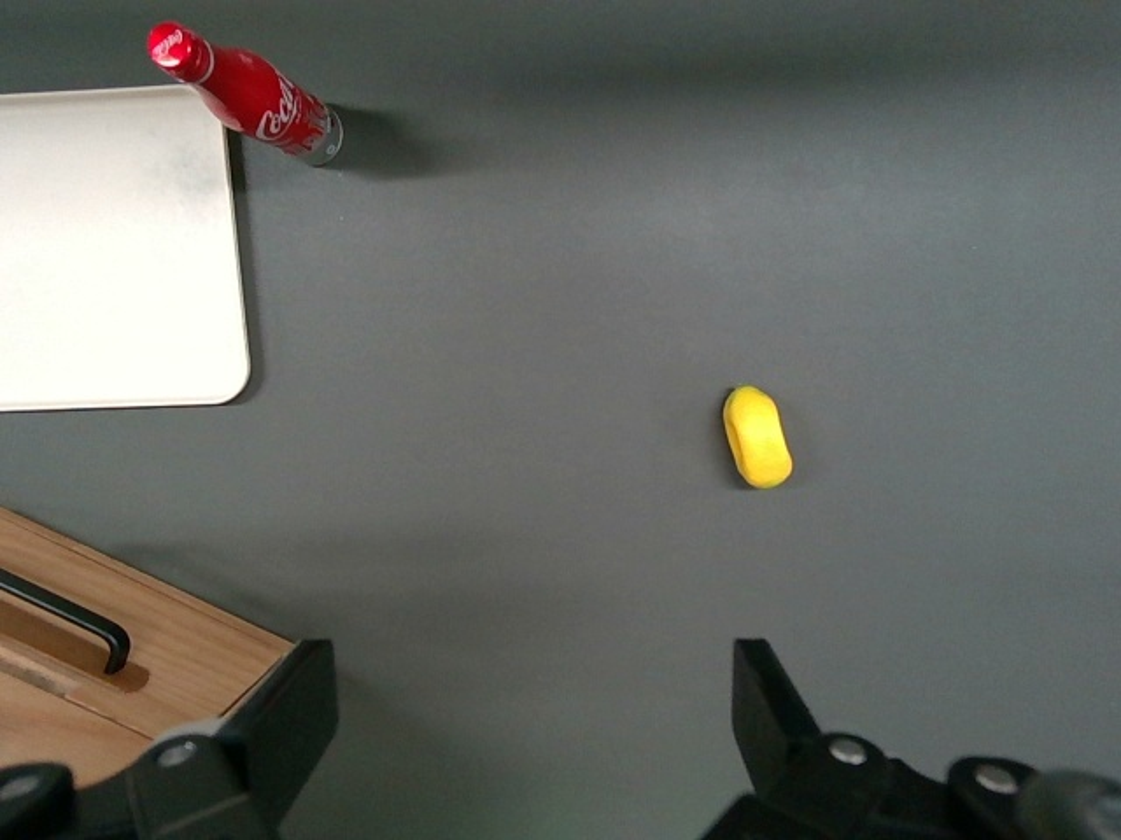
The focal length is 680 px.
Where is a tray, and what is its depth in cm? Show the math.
Position in the image: (114, 247)
Opposite edges: (116, 89), (126, 406)
Size in pixels = sqrt((126 - 116)^2 + (406 - 89)^2) = 317 px
Real size: about 27.2 cm
Distance = focal length * real size / size in pixels = 680 * 27.2 / 317 = 58.3 cm
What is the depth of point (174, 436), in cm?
60.1
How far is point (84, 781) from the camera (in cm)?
50.2
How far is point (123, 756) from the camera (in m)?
0.493
